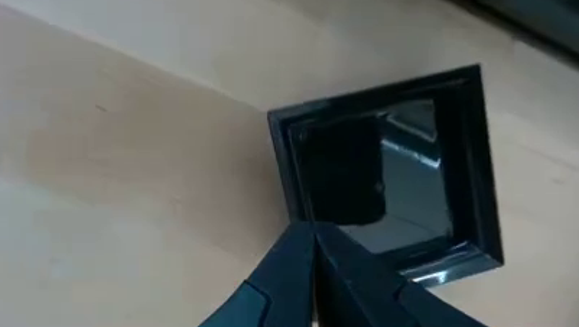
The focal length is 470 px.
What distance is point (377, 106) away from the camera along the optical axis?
0.448 feet

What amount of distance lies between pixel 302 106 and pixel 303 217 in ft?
0.109

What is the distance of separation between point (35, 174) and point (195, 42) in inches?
2.28

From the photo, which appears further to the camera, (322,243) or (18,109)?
(18,109)

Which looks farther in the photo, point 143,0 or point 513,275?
point 513,275

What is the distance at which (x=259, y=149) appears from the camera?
14.0cm

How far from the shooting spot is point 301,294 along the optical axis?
7.1 centimetres

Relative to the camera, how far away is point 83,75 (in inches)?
5.03

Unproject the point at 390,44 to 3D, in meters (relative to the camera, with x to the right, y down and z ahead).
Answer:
(0.030, -0.036, 0.142)

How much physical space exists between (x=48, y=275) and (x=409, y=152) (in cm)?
11.4

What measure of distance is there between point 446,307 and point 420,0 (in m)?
0.103

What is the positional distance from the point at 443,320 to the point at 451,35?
0.106 metres

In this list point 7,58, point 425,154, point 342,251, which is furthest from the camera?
point 425,154

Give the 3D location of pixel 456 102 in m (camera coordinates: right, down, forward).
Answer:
(0.048, -0.018, 0.136)

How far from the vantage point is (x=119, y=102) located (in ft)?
0.428

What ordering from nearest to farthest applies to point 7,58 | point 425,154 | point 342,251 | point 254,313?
point 254,313 < point 342,251 < point 7,58 < point 425,154

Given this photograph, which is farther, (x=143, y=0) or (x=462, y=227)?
(x=462, y=227)

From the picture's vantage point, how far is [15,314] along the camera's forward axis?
5.27 inches

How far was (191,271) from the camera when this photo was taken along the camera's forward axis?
142mm

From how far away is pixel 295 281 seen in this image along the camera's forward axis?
7.5cm

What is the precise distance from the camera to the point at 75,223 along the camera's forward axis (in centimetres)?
13.3

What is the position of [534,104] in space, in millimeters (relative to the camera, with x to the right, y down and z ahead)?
(80, -19, 154)

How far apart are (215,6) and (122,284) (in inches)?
3.36
